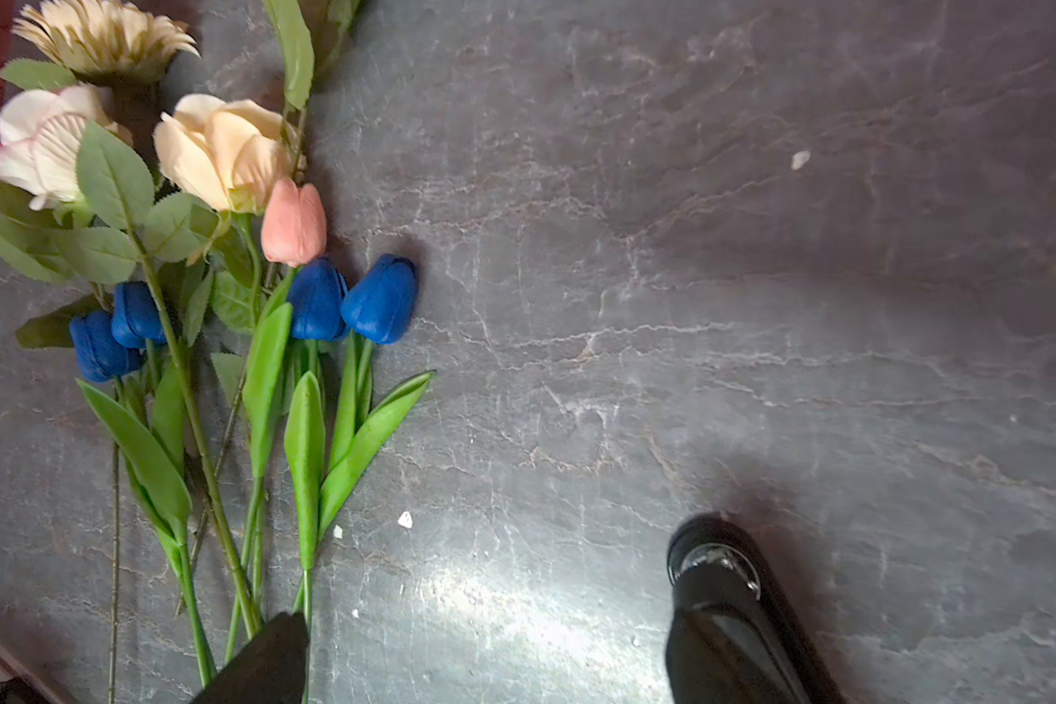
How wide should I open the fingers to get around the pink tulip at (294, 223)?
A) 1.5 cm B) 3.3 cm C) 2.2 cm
B
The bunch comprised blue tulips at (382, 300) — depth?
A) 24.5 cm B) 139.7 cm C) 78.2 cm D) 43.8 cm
A
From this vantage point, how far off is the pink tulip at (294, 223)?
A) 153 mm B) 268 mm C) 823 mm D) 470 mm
B
